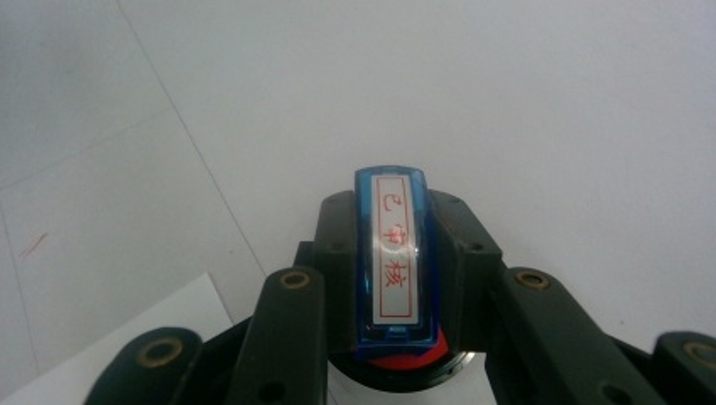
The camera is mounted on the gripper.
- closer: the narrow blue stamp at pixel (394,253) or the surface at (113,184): the narrow blue stamp at pixel (394,253)
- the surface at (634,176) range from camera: 169 millimetres
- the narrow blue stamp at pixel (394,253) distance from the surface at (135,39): 226 millimetres
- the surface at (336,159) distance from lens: 179 millimetres
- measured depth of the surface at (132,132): 192 millimetres
